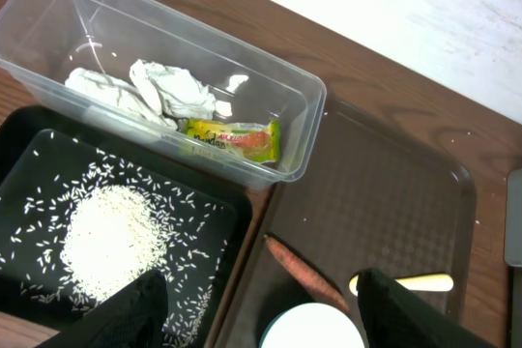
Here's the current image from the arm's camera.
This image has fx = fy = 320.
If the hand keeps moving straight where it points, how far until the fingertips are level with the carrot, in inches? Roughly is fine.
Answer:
8 inches
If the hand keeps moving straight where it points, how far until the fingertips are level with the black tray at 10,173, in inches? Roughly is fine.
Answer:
9 inches
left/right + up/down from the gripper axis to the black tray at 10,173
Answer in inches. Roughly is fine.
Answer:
11 inches to the left and 3 inches down
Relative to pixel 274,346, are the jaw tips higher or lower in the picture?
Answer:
higher
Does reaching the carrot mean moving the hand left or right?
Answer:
right
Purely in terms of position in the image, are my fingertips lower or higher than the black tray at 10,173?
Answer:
lower
